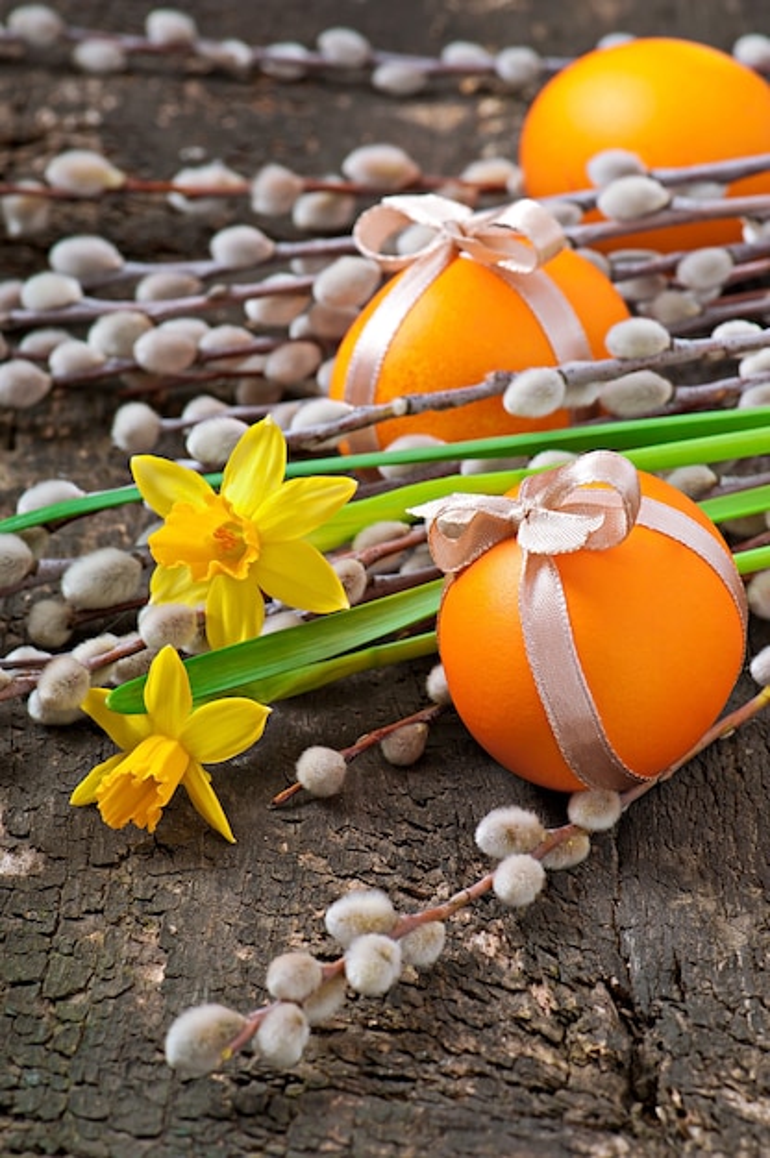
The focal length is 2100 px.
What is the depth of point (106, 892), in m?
0.314
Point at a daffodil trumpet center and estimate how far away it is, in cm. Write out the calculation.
Location: (206, 541)
Edge pixels: (150, 535), (258, 544)
Size in the image = √((258 − 150)² + (544 − 535)²) = 108 px
True size ≈ 1.6 cm
Depth = focal length × true size ÷ size in the image = 2100 × 1.6 ÷ 108 = 31.1 cm
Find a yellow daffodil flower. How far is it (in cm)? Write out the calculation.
Location: (241, 535)
Edge pixels: (136, 481), (347, 598)
Size in the image = √((347 − 136)² + (598 − 481)²) = 241 px
True size ≈ 3.7 cm
Depth = focal length × true size ÷ size in the image = 2100 × 3.7 ÷ 241 = 32.2 cm
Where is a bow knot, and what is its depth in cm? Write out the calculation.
Location: (539, 513)
Edge pixels: (430, 537), (639, 491)
Size in the image = √((639 − 430)² + (537 − 491)²) = 214 px
True size ≈ 3.2 cm
Depth = focal length × true size ÷ size in the image = 2100 × 3.2 ÷ 214 = 31.4 cm
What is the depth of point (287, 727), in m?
0.342
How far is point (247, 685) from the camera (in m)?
0.330
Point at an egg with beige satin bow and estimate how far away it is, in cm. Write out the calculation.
Location: (617, 642)
Edge pixels: (461, 716), (739, 579)
Size in the image = √((739 − 461)² + (716 − 579)²) = 310 px
True size ≈ 4.6 cm
Depth = focal length × true size ÷ size in the image = 2100 × 4.6 ÷ 310 = 31.2 cm
